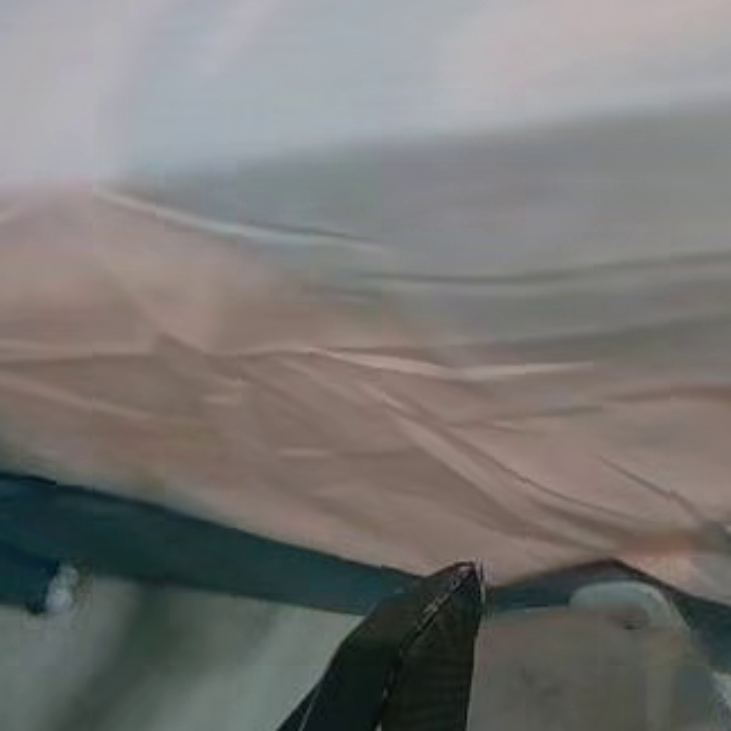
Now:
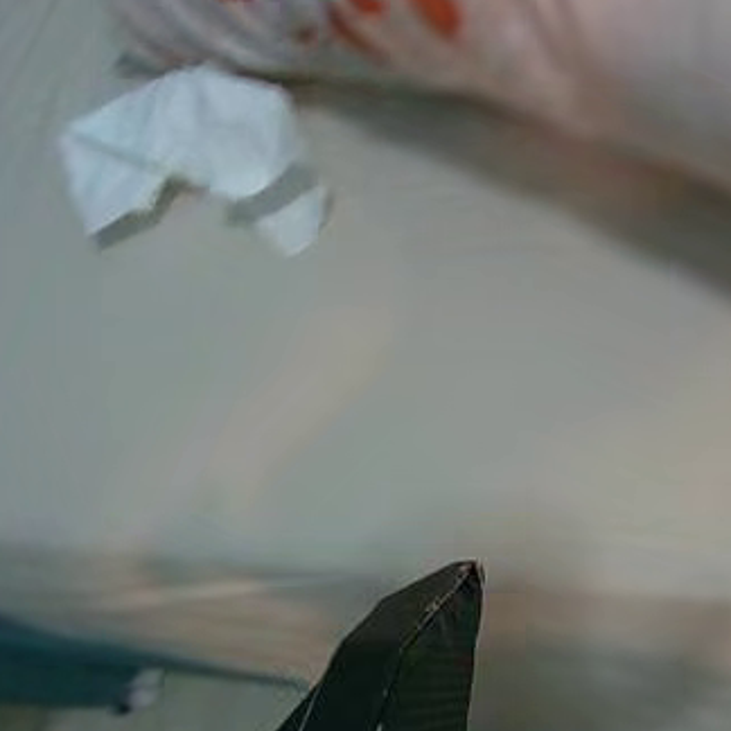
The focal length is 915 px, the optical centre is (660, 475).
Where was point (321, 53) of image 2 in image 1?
out of view
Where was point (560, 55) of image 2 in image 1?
out of view
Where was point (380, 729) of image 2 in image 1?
on the gripper
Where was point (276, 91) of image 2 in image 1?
out of view
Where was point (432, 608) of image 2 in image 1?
on the gripper
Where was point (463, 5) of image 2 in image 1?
out of view
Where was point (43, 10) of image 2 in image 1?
out of view
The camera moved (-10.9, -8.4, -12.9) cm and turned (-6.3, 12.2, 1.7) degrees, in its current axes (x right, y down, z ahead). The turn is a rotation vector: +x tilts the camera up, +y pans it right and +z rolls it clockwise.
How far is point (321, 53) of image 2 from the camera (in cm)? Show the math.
Same point in image 1: out of view, so can't triangulate
Depth ~ 36.6 cm
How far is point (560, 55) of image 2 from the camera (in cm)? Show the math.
Same point in image 1: out of view, so can't triangulate
Depth ~ 25.8 cm
